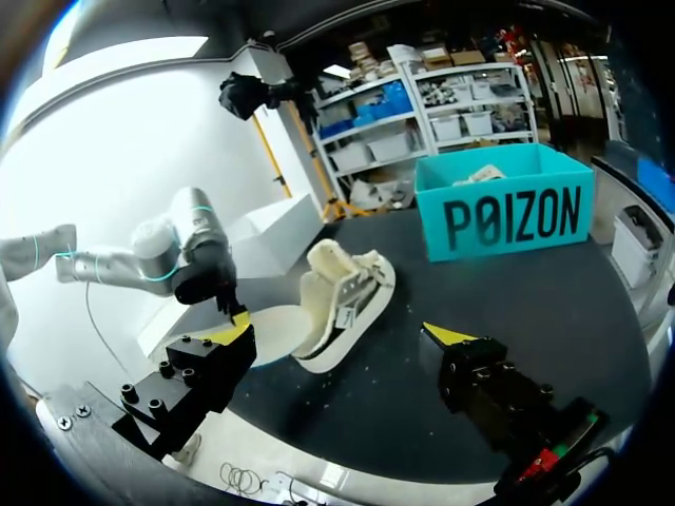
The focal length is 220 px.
estimated 3D distance, the shoe at <348, 290> to pixel <368, 164> ... 226 centimeters
estimated 3D distance, the insole at <269, 330> to the shoebox at <512, 216> ... 46 centimeters
estimated 3D distance, pixel <435, 389> to pixel <249, 417> ... 29 centimeters
estimated 3D distance, pixel <306, 168> to pixel <156, 192> ... 164 centimeters
